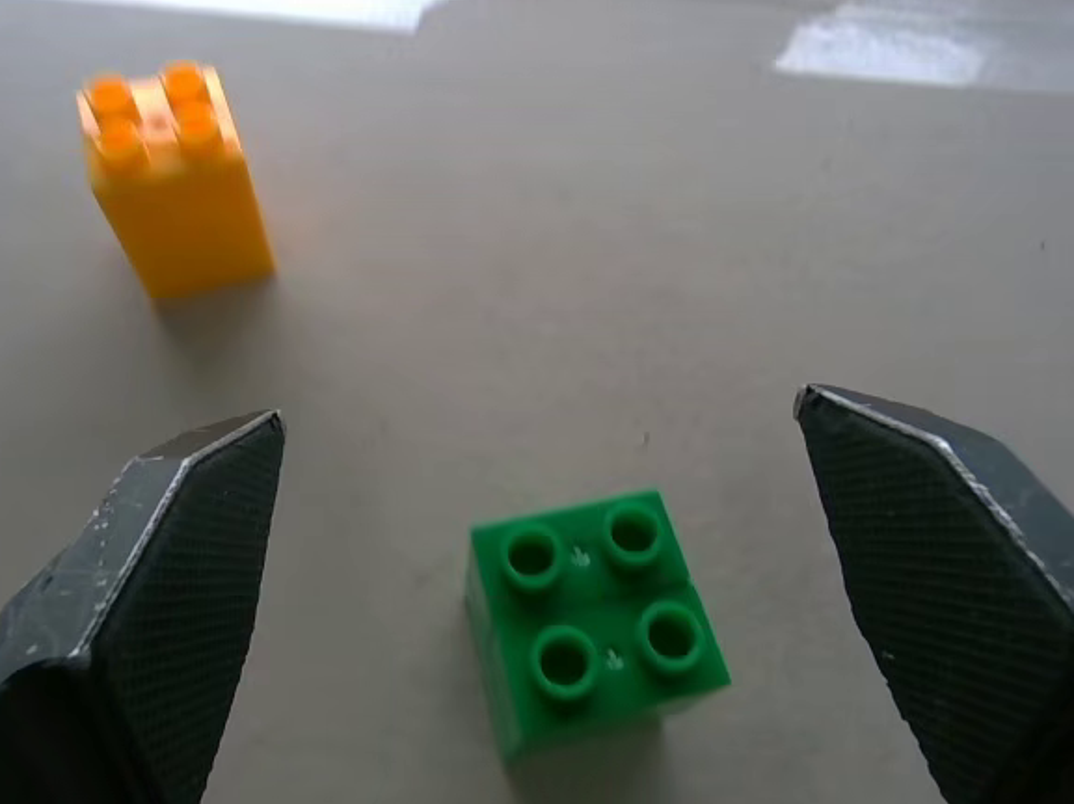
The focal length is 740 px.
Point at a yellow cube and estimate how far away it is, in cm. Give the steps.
Location: (170, 181)
Edge pixels: (142, 80), (202, 291)
Apparent size = √((202 - 142)² + (291 - 80)²) = 219 px
Real size ≈ 4.9 cm
Distance from the camera = focal length × real size / apparent size = 740 × 4.9 / 219 = 16.6 cm
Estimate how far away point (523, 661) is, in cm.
10.6
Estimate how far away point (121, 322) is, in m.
0.175
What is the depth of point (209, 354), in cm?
17.0
